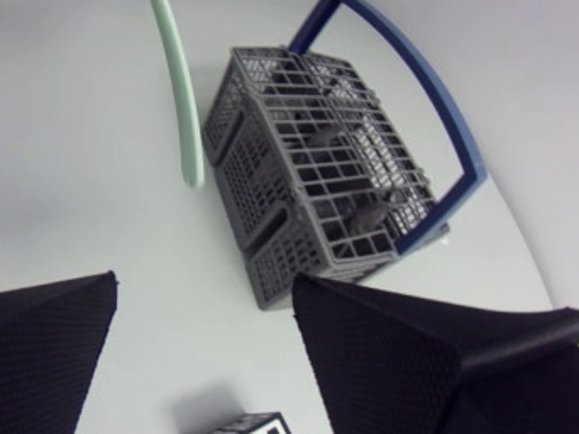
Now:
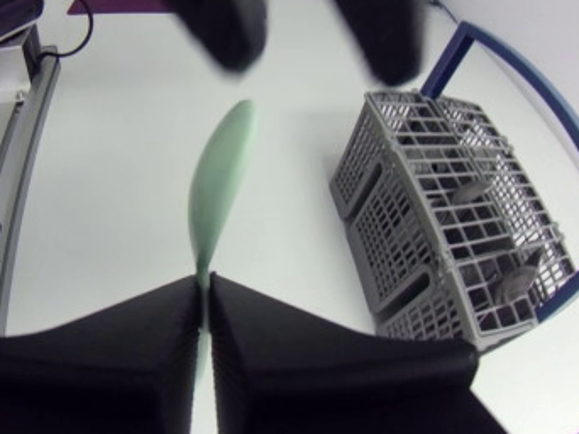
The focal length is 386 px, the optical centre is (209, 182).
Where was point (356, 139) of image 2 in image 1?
[223, 90]
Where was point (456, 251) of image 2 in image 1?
[310, 188]
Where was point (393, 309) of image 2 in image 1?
[258, 244]
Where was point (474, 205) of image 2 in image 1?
[332, 149]
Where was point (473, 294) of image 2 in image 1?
[326, 225]
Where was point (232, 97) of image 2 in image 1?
[112, 53]
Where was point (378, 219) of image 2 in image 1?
[241, 162]
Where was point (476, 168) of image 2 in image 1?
[337, 116]
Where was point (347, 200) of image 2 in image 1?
[216, 146]
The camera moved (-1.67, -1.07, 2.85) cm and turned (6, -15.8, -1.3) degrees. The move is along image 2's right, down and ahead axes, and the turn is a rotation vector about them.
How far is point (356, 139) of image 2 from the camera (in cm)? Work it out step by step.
Same point in image 1: (223, 90)
Lens distortion: too large to triangulate
Estimated depth ≈ 31.9 cm
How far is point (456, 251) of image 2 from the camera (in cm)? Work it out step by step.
Same point in image 1: (310, 188)
Lens distortion: too large to triangulate
Estimated depth ≈ 21.2 cm
